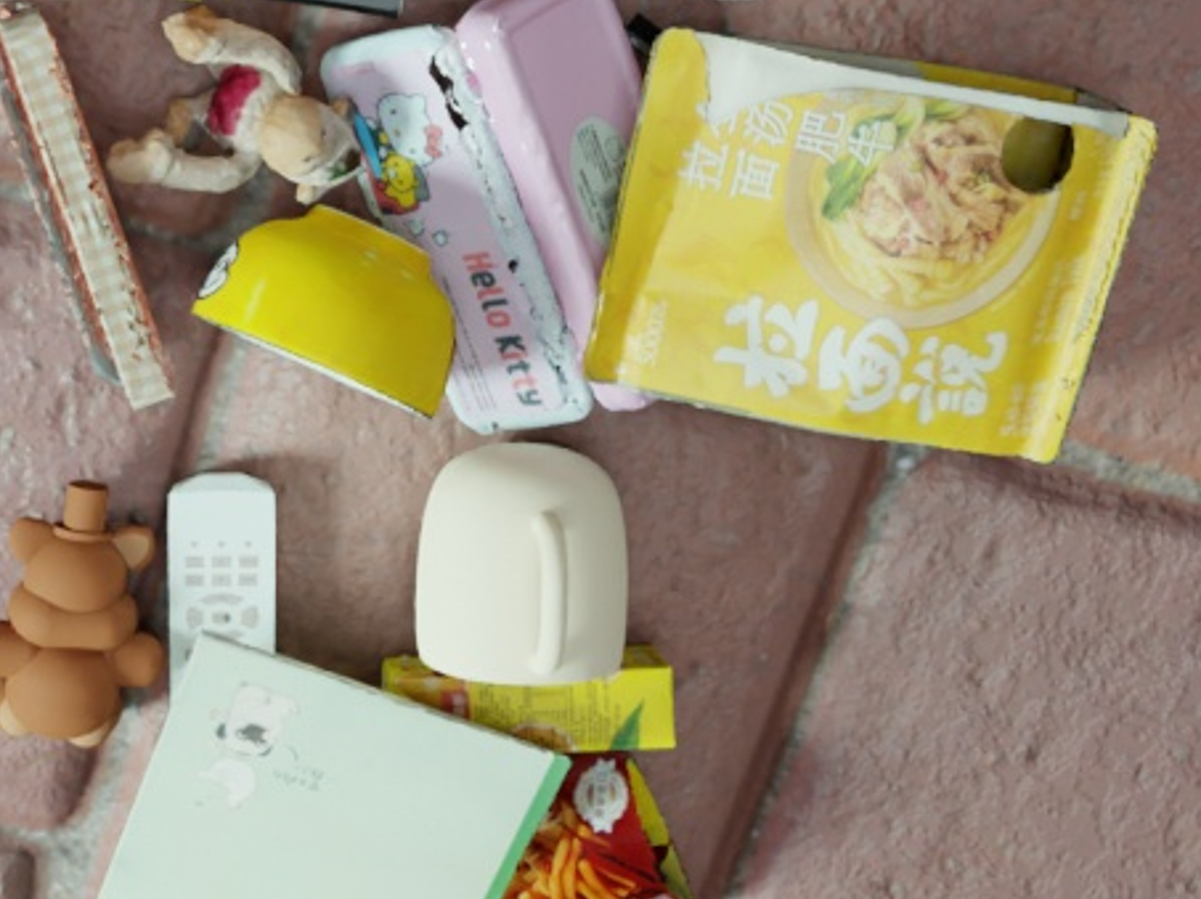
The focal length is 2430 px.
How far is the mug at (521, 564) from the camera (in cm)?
110.7
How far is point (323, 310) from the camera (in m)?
1.039
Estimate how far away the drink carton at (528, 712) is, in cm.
115.9
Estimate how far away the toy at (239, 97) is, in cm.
106.3
